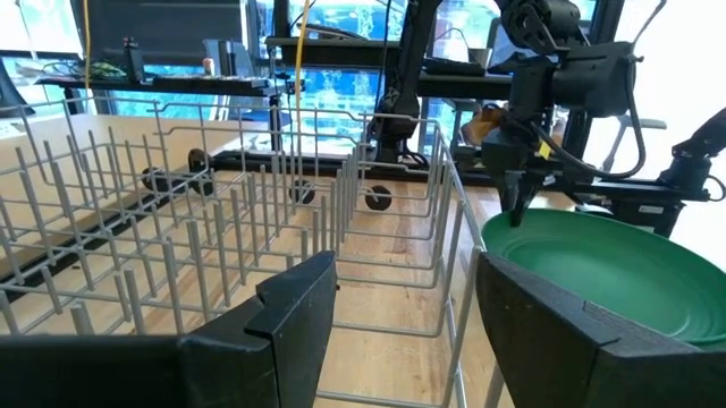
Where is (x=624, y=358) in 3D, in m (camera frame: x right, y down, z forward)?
(0.036, 0.021, 0.051)

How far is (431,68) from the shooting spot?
687mm

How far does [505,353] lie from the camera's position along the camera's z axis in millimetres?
85

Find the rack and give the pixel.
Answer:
(226,205)

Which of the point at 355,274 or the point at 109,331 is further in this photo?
the point at 355,274

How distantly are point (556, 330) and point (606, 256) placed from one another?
0.462 meters

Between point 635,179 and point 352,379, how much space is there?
0.565 metres

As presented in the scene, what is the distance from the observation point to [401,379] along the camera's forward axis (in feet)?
0.948

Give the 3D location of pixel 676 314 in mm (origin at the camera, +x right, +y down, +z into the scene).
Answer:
(307, 106, 359)

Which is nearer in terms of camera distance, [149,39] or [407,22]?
[407,22]

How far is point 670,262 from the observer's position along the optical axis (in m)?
0.409

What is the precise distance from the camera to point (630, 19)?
60.9 centimetres

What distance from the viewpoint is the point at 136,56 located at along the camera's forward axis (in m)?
1.717

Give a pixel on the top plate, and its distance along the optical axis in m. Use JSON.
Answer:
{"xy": [613, 271], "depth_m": 0.427}

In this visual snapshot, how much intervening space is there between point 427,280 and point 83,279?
36.0 centimetres

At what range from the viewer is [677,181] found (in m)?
0.556

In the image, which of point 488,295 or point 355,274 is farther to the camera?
point 355,274

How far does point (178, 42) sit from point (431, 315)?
2.390m

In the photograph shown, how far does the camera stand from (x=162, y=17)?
210.2 cm
